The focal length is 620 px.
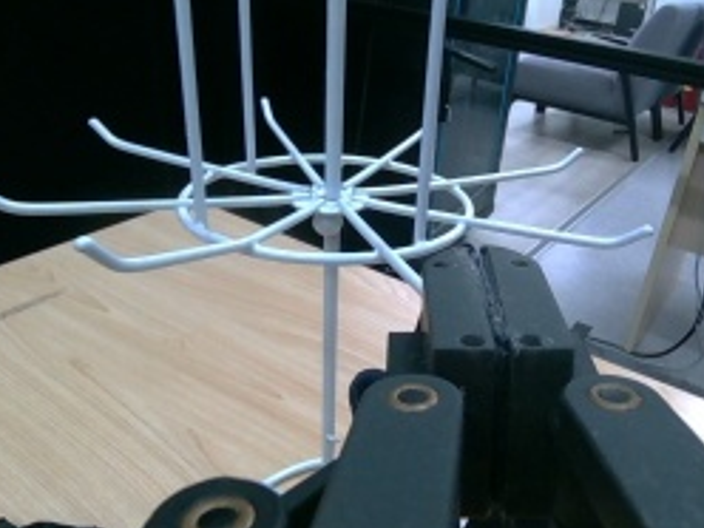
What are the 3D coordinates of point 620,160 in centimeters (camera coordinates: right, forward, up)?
(132.8, 291.9, 51.4)

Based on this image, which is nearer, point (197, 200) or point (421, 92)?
point (197, 200)

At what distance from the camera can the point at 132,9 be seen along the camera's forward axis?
3.616 feet

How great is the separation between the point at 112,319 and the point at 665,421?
488mm

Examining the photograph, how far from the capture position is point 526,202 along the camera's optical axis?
2.384 meters

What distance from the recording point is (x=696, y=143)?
1.246 metres

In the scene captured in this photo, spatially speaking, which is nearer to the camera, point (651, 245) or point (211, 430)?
point (211, 430)

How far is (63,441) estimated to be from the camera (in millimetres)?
388

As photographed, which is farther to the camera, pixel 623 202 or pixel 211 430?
pixel 623 202

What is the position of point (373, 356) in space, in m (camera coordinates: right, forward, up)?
(0.017, 0.467, -0.070)

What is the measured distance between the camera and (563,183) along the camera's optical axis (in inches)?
102.01

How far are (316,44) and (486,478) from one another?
4.465 ft

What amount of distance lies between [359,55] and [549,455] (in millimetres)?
1343

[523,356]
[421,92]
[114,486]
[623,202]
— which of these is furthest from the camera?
[623,202]

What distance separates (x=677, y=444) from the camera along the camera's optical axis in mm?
60

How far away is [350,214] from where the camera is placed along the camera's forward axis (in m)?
0.203

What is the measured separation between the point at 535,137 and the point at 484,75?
159.2 centimetres

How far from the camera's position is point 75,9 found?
1.020 m

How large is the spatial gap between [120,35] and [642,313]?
4.282ft

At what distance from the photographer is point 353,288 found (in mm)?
556

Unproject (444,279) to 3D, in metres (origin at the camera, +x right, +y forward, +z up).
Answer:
(0.016, 0.107, -0.003)

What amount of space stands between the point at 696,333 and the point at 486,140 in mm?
844

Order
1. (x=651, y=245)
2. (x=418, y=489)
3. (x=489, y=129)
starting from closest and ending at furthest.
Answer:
(x=418, y=489), (x=489, y=129), (x=651, y=245)
